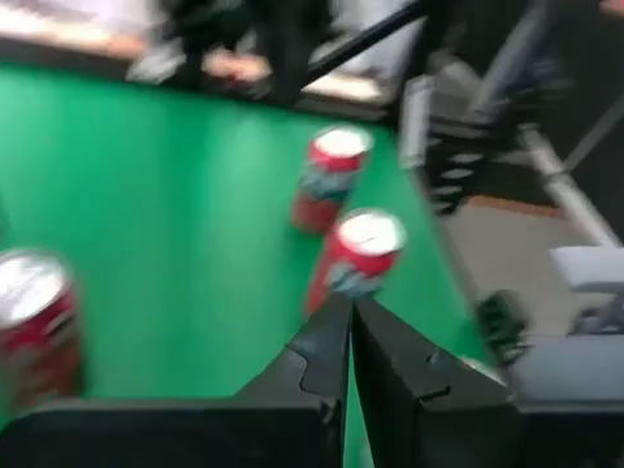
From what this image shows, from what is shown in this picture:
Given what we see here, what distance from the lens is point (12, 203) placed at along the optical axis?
0.440 metres

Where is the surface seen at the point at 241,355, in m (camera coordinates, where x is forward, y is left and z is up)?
(0.389, 0.066, -0.113)

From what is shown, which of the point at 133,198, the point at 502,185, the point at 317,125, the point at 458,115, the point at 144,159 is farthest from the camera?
the point at 502,185

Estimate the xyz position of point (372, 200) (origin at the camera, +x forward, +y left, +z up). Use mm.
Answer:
(611, -88, 48)

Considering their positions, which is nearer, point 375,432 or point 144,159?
point 375,432

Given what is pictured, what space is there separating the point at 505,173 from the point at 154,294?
2.440m

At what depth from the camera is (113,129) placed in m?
0.570

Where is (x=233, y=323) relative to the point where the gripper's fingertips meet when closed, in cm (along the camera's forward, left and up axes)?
(30.1, 8.7, -6.7)

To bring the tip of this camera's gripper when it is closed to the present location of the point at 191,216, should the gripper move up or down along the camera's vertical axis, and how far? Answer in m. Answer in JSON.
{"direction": "up", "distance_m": 0.041}

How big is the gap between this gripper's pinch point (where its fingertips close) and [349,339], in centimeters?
2.9

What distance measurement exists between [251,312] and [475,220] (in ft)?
6.182

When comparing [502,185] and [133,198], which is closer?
[133,198]

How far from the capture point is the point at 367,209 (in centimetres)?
59.2

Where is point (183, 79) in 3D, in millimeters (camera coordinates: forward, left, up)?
(673, 205, 246)

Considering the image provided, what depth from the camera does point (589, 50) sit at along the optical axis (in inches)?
81.36

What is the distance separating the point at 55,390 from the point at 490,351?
0.419 meters

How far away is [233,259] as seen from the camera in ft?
1.529

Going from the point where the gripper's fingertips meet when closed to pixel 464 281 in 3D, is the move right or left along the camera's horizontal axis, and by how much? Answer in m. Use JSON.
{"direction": "right", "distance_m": 0.187}

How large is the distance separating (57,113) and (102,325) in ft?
1.126

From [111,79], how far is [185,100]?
0.115m

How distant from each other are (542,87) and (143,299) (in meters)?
0.750

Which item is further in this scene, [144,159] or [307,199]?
[144,159]

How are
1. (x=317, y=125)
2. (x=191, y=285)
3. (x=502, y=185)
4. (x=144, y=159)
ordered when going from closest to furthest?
(x=191, y=285), (x=144, y=159), (x=317, y=125), (x=502, y=185)

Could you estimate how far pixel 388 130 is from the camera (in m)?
0.773

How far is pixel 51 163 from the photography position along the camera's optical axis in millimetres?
495

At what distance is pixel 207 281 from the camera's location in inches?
17.20

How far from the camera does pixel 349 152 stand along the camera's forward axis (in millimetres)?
456
